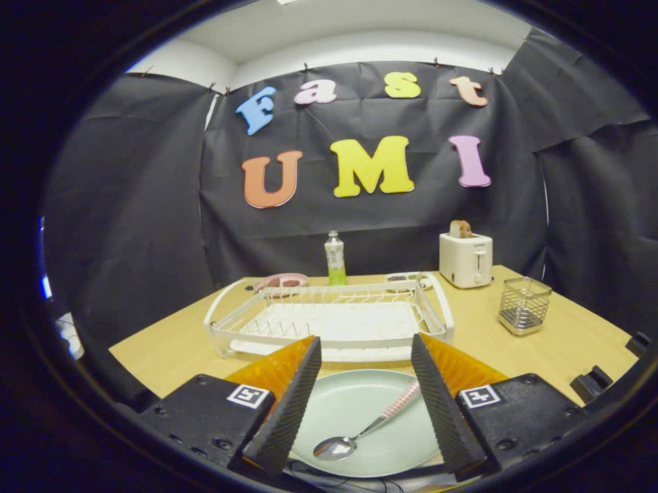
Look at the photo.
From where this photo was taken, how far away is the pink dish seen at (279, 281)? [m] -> 0.829 metres
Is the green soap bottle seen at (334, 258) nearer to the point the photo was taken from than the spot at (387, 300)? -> no
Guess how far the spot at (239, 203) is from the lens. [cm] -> 99.1 centimetres
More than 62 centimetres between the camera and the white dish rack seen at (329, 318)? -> no
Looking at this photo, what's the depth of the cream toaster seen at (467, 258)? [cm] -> 53.2 centimetres
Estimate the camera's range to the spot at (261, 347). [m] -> 0.333 metres
